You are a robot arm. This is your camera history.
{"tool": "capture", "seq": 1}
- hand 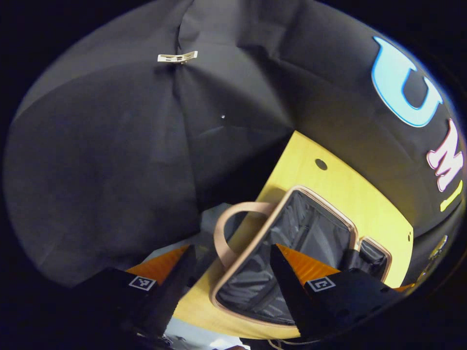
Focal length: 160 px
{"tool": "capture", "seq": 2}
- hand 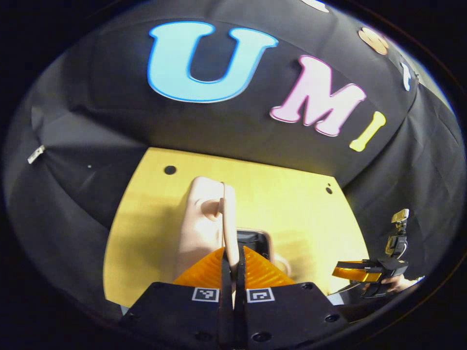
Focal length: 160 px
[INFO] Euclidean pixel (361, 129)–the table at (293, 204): 21.9 in
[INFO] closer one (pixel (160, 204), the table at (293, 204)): Pixel (160, 204)
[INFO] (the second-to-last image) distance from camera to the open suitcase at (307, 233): 10.4 in
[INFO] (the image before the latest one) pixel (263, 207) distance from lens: 11.5 in
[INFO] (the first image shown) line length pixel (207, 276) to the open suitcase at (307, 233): 8.2 in
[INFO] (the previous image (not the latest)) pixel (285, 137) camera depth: 26.8 in
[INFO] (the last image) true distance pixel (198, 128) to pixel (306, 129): 16.7 in
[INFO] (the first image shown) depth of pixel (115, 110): 10.3 in
